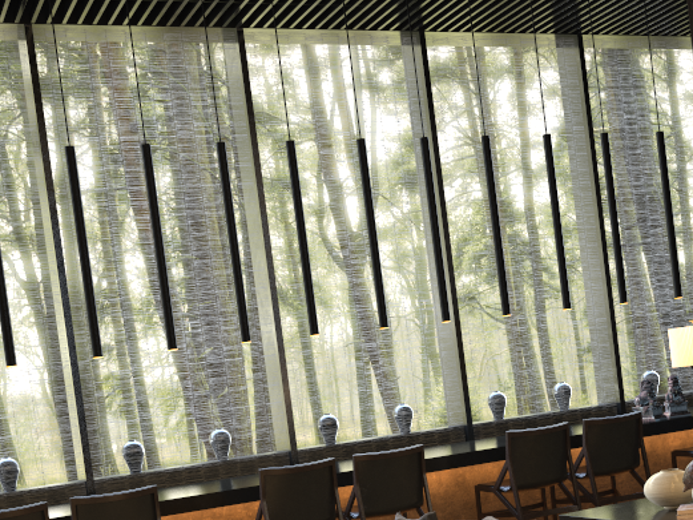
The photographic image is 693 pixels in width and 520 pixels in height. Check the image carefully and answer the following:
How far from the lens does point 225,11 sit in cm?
903

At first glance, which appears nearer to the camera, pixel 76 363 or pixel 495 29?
pixel 76 363

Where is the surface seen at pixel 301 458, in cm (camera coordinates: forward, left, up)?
(882, 35, -149)

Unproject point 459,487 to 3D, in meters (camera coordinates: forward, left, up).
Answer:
(7.89, -0.77, -1.54)

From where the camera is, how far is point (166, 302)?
24.1 feet

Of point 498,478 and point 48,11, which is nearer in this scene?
point 498,478

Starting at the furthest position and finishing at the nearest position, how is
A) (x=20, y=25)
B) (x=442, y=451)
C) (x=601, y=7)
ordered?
(x=601, y=7)
(x=20, y=25)
(x=442, y=451)

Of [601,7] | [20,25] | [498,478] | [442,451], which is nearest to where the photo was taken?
[498,478]

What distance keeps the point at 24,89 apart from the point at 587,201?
15.2ft

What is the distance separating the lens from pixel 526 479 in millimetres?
7266

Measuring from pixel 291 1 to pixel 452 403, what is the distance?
10.7ft

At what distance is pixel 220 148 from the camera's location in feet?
25.0

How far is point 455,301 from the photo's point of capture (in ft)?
30.9

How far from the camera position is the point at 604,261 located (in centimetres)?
1002

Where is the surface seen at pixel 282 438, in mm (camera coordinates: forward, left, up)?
(8793, 481, -1332)

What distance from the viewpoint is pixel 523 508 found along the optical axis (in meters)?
7.60

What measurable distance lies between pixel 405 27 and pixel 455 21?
42 cm

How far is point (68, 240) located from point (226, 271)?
13175 mm

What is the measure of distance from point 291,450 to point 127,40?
10.4ft

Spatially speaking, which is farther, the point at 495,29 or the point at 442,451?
the point at 495,29

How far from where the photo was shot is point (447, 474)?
7870 millimetres

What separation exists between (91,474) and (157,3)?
11.1 feet

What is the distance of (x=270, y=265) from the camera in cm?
889
